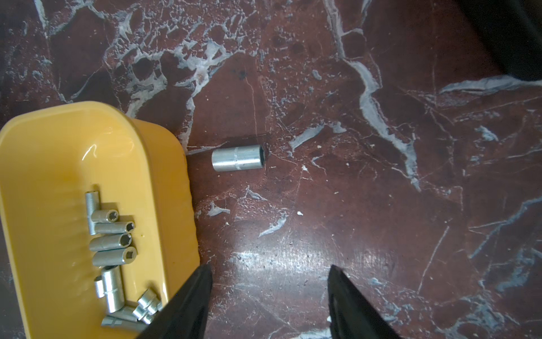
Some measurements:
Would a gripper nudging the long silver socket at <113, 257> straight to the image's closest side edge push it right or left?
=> left
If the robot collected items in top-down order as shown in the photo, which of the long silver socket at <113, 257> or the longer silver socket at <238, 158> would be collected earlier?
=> the longer silver socket
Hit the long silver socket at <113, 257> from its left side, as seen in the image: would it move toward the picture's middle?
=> yes
